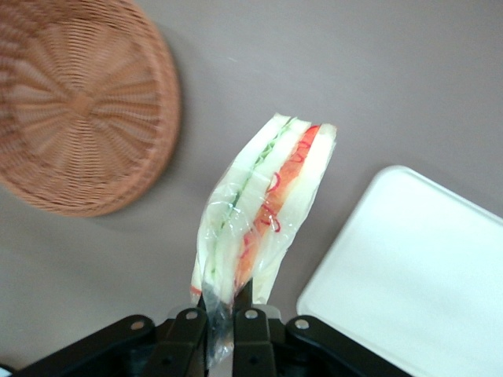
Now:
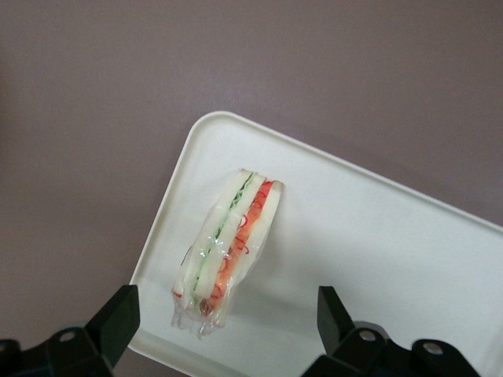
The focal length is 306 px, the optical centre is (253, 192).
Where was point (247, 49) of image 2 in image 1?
[430, 121]
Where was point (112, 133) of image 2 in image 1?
hidden
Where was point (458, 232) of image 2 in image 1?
out of view
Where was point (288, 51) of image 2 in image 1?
[462, 126]
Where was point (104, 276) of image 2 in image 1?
[290, 273]
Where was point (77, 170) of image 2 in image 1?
hidden
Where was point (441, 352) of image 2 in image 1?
on the gripper
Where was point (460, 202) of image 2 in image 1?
out of view
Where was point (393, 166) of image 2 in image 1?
out of view
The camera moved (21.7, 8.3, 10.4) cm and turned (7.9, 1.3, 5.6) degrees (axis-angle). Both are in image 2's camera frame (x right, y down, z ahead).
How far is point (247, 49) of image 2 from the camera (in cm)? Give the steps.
In image 1: (430, 121)
Lens distortion: small
Corrected for the turn = (430, 121) rotated by (-7.9, -1.3, -5.6) degrees = (411, 149)
Disparity in x = 411 - 247 = 164 px
Pixels from centre = 411 - 253 = 158 px
Depth = (focal length · move right - pixels from centre · move ahead) / disparity = (306 · 21.7 - 158 · 10.4) / 164 = (6640.2 - 1643.2) / 164 = 4997 / 164 = 30.5 cm
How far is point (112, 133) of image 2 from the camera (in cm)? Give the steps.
In image 1: hidden, so can't triangulate
Depth by eye ≈ 31.4 cm
